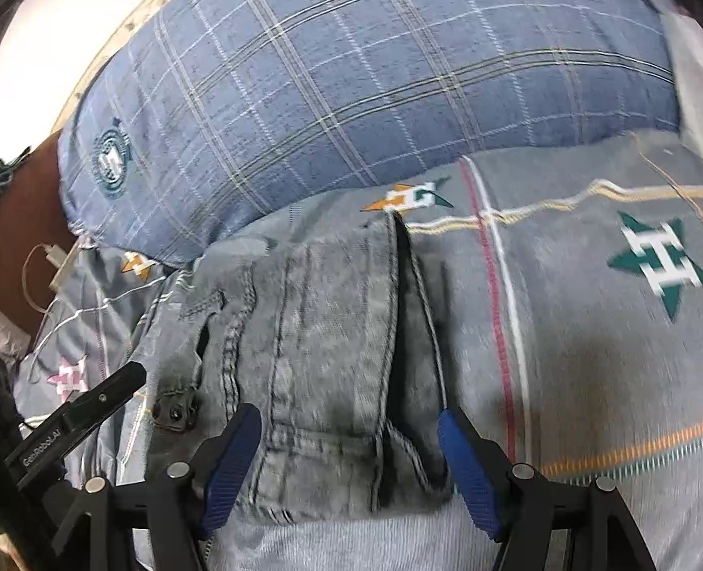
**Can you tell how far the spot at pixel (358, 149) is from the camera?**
approx. 15.7 in

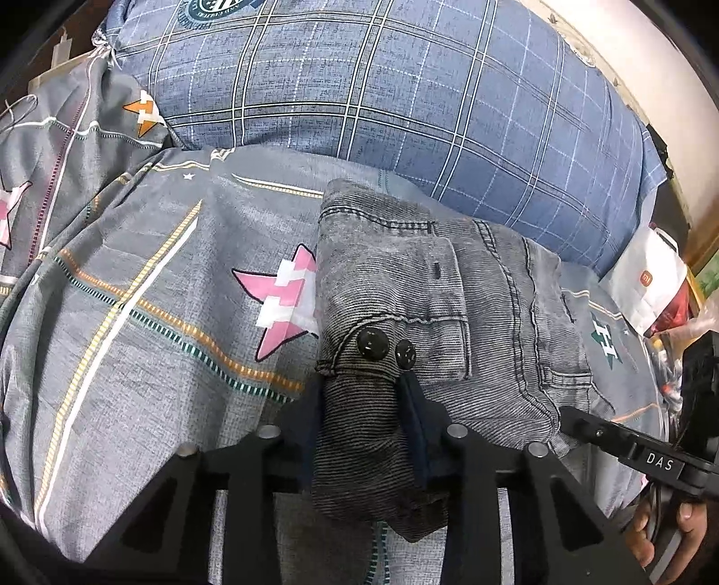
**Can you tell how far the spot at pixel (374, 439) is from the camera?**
approx. 3.8 in

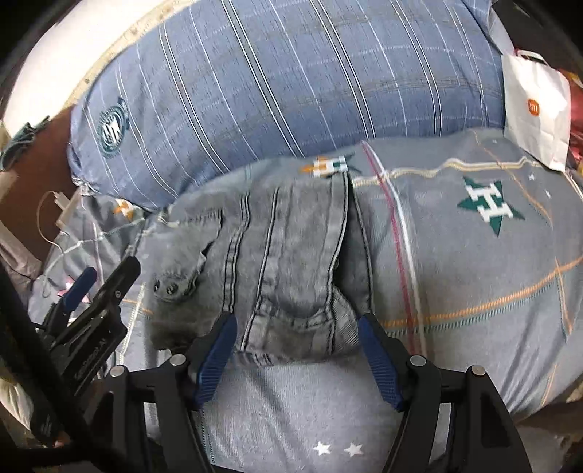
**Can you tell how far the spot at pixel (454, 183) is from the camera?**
approx. 10.2 in

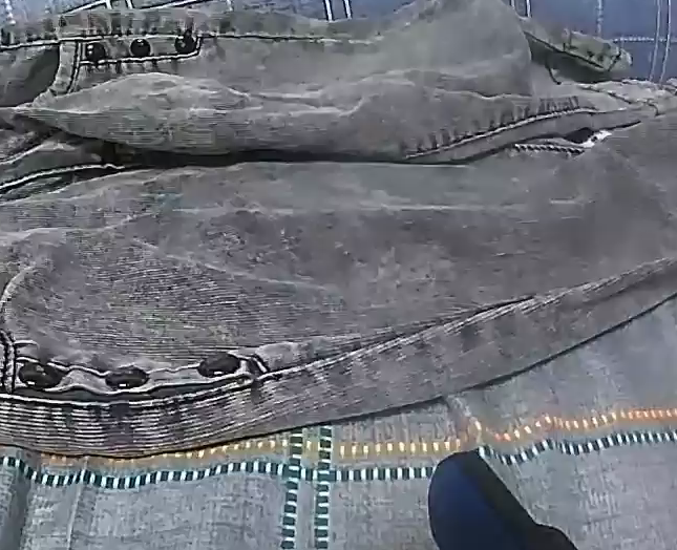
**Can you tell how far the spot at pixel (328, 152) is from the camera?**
approx. 13.3 in

